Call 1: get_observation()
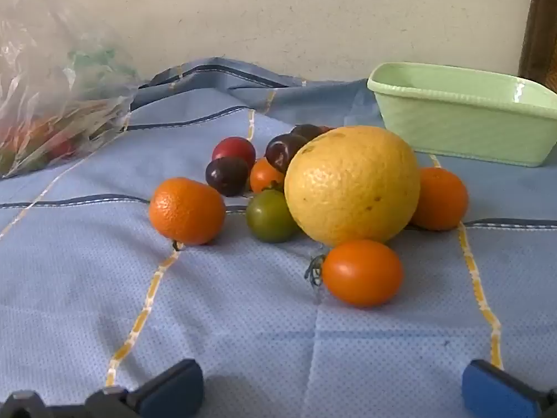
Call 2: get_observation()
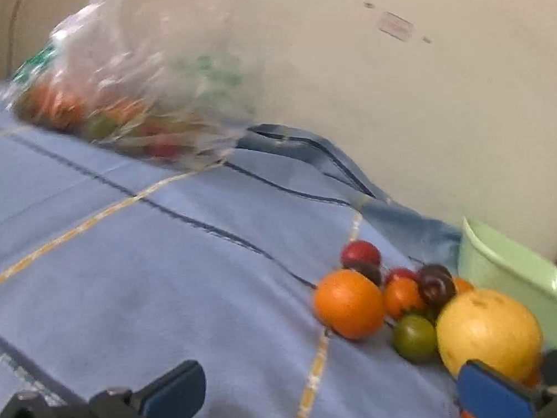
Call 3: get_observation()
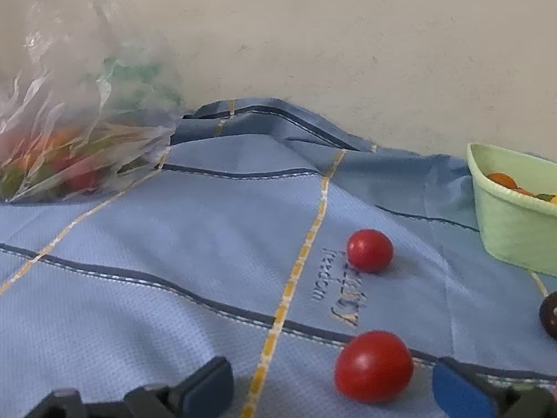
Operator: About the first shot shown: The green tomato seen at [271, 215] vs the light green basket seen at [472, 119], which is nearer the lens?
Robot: It looks like the green tomato is nearer.
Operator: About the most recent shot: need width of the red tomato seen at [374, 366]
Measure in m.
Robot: Looks like 0.030 m.
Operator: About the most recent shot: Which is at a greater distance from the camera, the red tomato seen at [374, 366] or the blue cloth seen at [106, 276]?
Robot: Farther: the blue cloth
